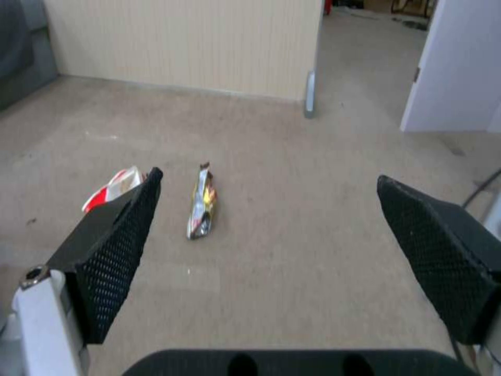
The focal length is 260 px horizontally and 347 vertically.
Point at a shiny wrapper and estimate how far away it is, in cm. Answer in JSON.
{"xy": [203, 203], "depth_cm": 67.0}
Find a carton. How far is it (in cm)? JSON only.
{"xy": [112, 187], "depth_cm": 64.0}
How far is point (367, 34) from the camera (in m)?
2.41
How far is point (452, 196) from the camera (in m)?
0.79
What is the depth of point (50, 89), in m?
1.16
